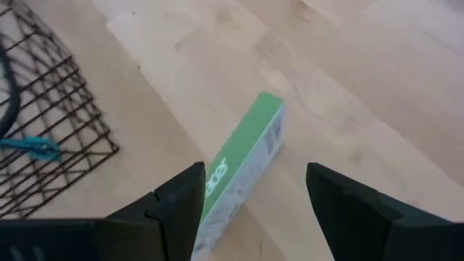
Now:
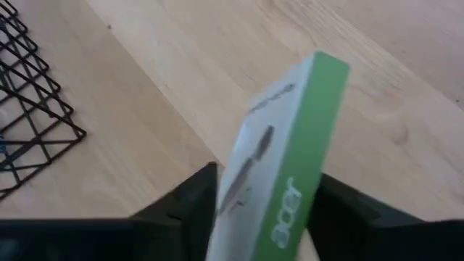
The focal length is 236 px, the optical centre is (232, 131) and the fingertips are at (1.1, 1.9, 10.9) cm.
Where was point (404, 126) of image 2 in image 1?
[356, 149]
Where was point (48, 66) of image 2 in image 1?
[92, 96]
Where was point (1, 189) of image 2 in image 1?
[55, 188]
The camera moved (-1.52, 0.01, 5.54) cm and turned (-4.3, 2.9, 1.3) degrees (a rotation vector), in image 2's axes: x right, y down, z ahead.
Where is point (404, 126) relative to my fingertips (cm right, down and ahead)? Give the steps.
Match in image 1: (356, 149)
Lens distortion: small
With the camera's turn undone = (356, 149) rotated by (4.3, -2.9, -1.3) degrees = (341, 128)
Parallax in x = 341 - 404 = -63 px
Pixels from centre = 341 - 232 = 109 px
Depth = (focal length × move right - pixels from centre × move ahead) / parallax = (236 × (-1.52) - 109 × 5.54) / (-63) = (-358.72 - 603.86) / (-63) = -962.58 / (-63) = 15.3 cm
Right of the camera ≈ 11.3 cm
Down from the camera ≈ -0.4 cm
From the fingertips = (right, down, depth) - fingertips = (11.3, -0.4, 15.3) - (1.1, 1.9, 10.9) = (10.2, -2.3, 4.4) cm
Is that point where the fingertips would close? no
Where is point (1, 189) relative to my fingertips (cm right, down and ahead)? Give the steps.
Match in image 1: (55, 188)
Lens distortion: small
With the camera's turn undone = (55, 188) rotated by (4.3, -2.9, -1.3) degrees = (40, 176)
Parallax in x = 40 - 1 = 39 px
Pixels from centre = 40 - 232 = -192 px
Depth = (focal length × move right - pixels from centre × move ahead) / parallax = (236 × (-1.52) - (-192) × 5.54) / 39 = (-358.72 - (-1063.68)) / 39 = 704.96 / 39 = 18.1 cm
Right of the camera ≈ -17.9 cm
Down from the camera ≈ 4.4 cm
From the fingertips = (right, down, depth) - fingertips = (-17.9, 4.4, 18.1) - (1.1, 1.9, 10.9) = (-19.0, 2.5, 7.2) cm
Is that point where the fingertips would close? no
